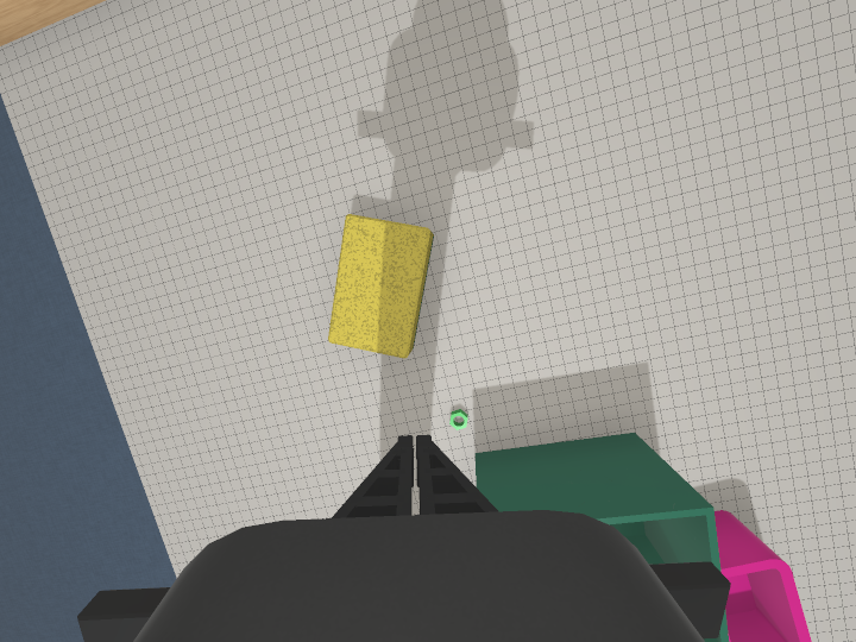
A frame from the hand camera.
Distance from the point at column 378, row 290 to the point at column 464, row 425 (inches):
5.9
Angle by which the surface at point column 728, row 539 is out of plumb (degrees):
0
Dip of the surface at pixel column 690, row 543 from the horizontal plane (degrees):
90
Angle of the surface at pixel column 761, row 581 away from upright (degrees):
0
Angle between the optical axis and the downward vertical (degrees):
10
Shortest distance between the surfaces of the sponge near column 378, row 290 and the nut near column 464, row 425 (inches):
2.8
